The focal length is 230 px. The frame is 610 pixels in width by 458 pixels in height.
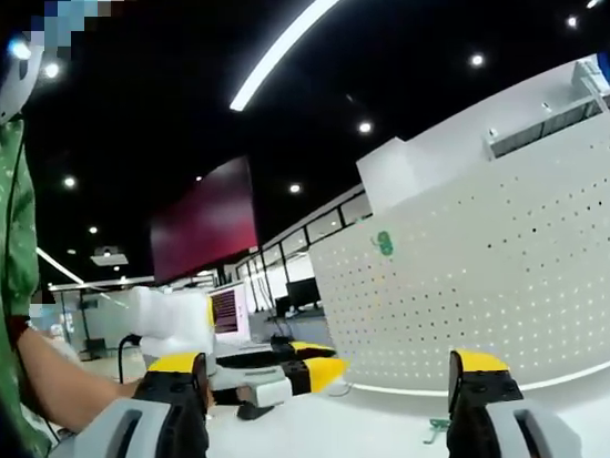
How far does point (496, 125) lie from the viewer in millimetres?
1810

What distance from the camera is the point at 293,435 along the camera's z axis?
308mm

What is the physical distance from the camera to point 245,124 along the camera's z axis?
2.611m

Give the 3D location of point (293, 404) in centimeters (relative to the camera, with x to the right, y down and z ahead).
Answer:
(-3.9, 41.6, 44.7)

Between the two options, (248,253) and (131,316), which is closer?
(131,316)

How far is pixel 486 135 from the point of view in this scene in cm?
152.3

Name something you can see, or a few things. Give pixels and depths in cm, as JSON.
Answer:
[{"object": "loose hook", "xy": [440, 427], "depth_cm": 20.6}, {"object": "plate", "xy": [501, 271], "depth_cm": 24.5}]

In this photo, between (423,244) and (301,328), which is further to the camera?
(301,328)

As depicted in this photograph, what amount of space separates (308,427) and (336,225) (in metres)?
4.174

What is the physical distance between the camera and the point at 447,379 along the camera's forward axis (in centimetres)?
29.4

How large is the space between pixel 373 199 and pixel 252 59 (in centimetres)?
223.2

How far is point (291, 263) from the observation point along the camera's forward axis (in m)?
5.279

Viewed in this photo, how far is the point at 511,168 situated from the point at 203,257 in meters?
0.873

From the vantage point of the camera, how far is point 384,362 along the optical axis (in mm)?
406

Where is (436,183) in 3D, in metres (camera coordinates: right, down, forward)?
(1.551, -0.572, 2.455)

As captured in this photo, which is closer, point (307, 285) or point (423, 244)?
point (423, 244)

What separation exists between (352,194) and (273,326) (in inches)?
103.24

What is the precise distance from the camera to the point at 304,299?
288.3cm
